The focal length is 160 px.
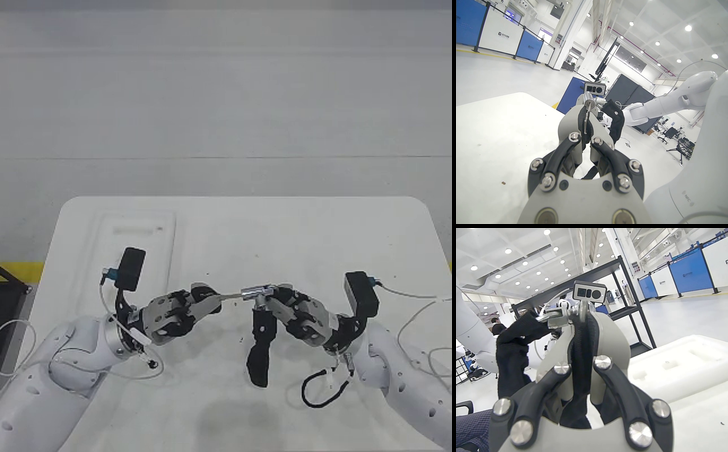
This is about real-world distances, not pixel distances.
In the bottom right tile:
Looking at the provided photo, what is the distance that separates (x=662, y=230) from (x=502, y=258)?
6.88 meters

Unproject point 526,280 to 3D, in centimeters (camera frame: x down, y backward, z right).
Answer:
(-285.3, -730.8, -326.5)

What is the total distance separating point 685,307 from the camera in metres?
3.66

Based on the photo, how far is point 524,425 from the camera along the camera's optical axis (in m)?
0.07

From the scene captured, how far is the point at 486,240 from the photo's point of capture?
16.195 feet

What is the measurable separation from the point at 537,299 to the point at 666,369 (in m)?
0.86

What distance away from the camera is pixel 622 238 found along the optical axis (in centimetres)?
481.3

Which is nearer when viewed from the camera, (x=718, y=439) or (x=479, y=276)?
(x=718, y=439)

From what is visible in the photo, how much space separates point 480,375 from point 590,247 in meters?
6.74

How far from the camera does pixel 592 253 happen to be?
23.270ft

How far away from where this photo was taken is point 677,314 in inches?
130.82

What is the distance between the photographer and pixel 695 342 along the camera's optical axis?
20.33 inches

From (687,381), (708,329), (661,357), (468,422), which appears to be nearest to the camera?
(687,381)

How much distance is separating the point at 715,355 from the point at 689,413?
0.18 meters

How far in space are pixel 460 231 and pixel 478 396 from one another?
488.1 centimetres

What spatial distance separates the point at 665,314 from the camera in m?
3.67

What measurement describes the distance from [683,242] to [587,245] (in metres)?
4.11

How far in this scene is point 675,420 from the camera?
32.9 centimetres

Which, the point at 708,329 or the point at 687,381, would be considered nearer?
the point at 687,381

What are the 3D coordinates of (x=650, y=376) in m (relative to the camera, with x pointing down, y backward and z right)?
(0.101, -0.445, 0.154)

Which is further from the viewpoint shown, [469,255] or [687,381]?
[469,255]

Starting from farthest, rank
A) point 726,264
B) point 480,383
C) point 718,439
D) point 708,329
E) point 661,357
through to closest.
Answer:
point 480,383 > point 726,264 > point 708,329 > point 661,357 > point 718,439

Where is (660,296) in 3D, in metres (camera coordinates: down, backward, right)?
(-1.679, -6.068, 2.598)
